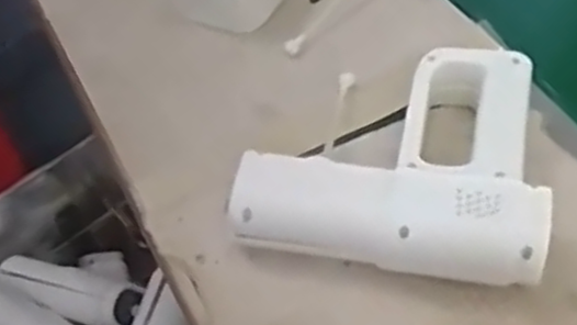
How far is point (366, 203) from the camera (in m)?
0.554
